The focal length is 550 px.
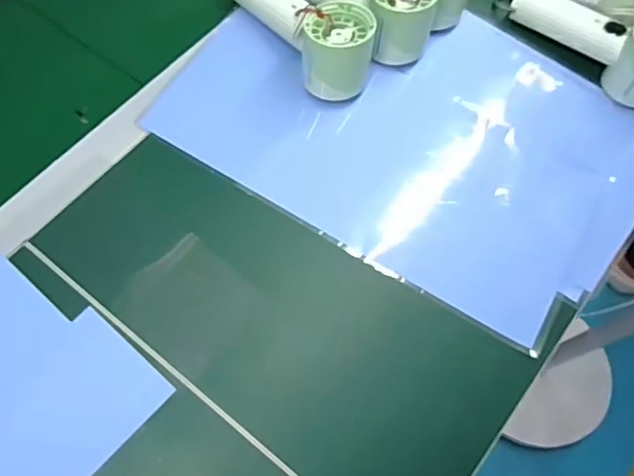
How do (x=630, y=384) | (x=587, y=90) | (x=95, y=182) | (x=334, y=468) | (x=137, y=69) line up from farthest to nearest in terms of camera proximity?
(x=630, y=384) → (x=587, y=90) → (x=137, y=69) → (x=95, y=182) → (x=334, y=468)

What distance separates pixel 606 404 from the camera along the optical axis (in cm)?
117.1

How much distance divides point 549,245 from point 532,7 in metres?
0.249

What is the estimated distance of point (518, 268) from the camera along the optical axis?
1.762ft

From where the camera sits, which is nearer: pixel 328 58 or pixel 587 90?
pixel 328 58

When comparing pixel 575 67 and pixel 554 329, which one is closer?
pixel 554 329

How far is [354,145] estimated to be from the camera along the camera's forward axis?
0.632 meters

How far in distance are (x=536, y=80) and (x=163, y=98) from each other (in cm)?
39.0

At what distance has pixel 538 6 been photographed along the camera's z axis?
2.045 feet

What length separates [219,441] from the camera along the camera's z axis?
39.9cm

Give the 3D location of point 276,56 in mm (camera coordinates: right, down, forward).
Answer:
(-46, -182, 586)

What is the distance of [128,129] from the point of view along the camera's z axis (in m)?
0.506

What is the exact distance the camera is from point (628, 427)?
1178 mm

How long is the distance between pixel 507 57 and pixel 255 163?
0.982 feet

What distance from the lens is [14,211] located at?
0.448 meters

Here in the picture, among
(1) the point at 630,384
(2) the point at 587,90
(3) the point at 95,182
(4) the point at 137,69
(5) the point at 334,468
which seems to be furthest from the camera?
(1) the point at 630,384

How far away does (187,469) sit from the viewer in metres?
0.388

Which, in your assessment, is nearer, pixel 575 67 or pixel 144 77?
pixel 144 77

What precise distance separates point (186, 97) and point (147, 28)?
0.100 m

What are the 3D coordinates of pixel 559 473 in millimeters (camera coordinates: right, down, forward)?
(469, 468, 1115)

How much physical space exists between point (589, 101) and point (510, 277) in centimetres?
22.3

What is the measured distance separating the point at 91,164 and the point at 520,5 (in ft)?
1.510

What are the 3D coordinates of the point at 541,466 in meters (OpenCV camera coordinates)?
(0.431, 0.449, 1.103)
